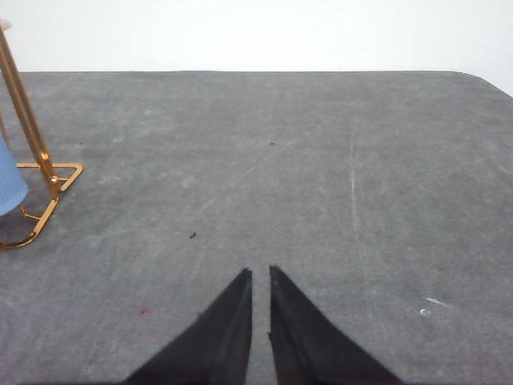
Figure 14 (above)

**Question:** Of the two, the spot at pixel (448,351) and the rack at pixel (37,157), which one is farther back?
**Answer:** rack at pixel (37,157)

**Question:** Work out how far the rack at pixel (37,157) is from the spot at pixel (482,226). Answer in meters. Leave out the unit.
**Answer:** 0.381

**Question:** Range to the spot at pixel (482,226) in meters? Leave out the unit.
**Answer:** 0.323

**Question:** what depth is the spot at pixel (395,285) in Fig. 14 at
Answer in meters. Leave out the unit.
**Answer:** 0.269

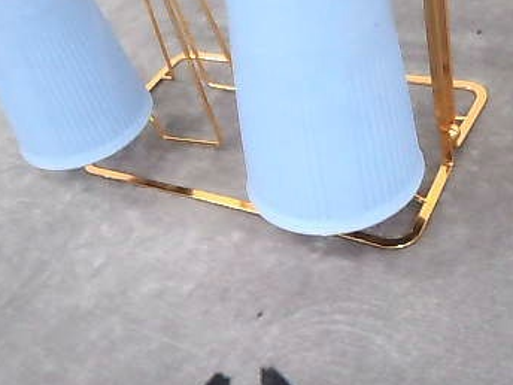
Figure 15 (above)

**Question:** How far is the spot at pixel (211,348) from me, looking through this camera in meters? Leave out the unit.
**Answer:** 0.319

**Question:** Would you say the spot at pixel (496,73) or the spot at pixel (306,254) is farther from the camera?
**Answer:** spot at pixel (496,73)

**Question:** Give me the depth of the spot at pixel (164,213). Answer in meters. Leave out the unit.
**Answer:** 0.395

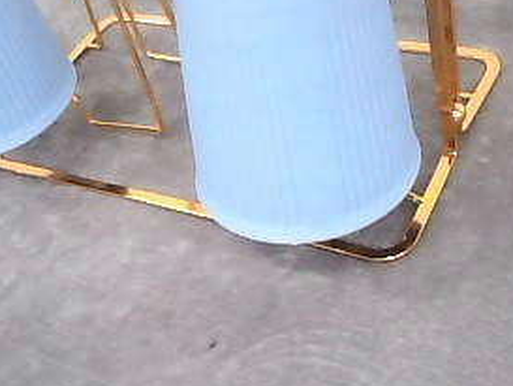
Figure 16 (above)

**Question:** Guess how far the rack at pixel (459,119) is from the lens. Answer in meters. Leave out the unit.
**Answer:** 0.358

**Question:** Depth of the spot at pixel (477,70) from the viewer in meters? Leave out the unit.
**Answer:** 0.402

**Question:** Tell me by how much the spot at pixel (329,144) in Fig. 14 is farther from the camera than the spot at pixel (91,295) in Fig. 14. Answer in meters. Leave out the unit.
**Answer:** 0.189

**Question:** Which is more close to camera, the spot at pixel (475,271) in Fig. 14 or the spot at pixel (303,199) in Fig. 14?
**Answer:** spot at pixel (475,271) in Fig. 14

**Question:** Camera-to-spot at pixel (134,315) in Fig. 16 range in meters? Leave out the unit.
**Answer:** 0.343

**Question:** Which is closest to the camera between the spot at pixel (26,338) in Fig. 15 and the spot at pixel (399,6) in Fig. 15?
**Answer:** spot at pixel (26,338) in Fig. 15

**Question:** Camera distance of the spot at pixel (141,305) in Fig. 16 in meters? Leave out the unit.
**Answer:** 0.346

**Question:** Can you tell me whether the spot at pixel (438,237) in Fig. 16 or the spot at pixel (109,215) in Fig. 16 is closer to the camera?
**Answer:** spot at pixel (438,237) in Fig. 16

